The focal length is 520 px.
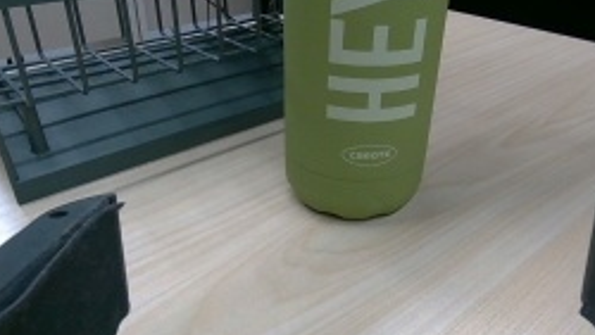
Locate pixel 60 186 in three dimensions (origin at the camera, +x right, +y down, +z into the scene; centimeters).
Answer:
(-12.3, 1.0, 27.1)

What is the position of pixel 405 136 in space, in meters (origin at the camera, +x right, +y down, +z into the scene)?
(0.048, -0.014, 0.227)

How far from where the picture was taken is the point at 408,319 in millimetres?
193

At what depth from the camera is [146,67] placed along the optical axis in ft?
1.14

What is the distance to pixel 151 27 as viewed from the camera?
5.704ft

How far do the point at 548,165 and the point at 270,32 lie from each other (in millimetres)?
225

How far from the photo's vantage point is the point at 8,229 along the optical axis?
24.6cm

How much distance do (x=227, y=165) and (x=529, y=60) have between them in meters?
0.32

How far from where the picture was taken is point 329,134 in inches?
8.83

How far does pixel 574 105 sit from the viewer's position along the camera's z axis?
37.6 centimetres

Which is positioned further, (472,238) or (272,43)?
(272,43)

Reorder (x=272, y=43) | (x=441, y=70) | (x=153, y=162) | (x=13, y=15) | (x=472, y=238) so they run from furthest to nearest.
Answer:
(x=13, y=15) → (x=441, y=70) → (x=272, y=43) → (x=153, y=162) → (x=472, y=238)

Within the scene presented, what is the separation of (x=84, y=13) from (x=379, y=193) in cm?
160.5

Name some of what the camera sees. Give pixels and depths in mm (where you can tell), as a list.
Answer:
- basket (84,93)
- green bottle (370,43): 201 mm

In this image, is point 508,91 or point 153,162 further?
point 508,91

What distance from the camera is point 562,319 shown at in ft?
0.63

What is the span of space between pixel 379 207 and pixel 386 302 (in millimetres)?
55

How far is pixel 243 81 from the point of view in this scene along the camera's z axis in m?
0.35
